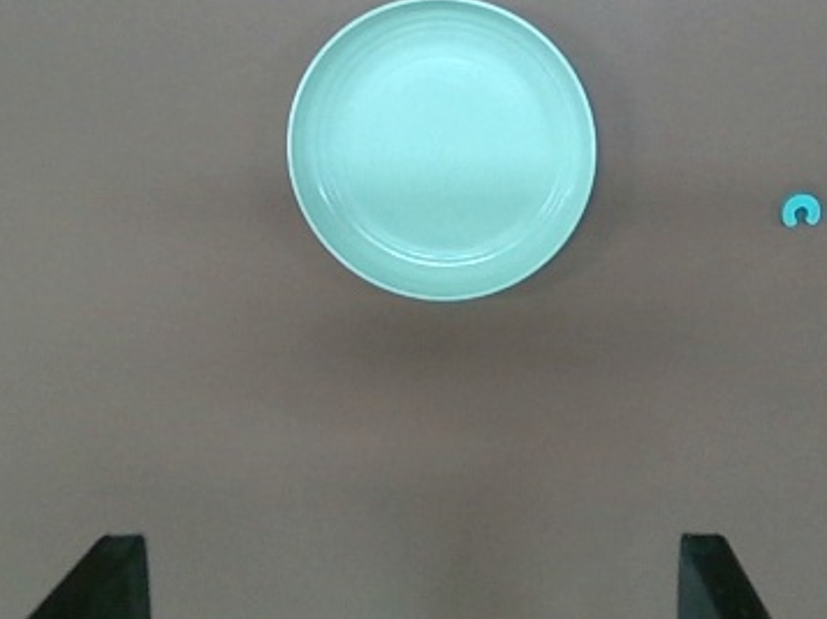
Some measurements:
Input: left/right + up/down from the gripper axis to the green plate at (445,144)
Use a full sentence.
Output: To center the green plate at (445,144) on the tool axis, the gripper moves 0.008 metres left and 0.070 metres up.
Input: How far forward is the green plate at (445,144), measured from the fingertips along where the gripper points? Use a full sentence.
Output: Counting only the direction the gripper points, the green plate at (445,144) is ahead of the jaw tips by 0.437 metres.
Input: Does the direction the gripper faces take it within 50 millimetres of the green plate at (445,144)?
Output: nope
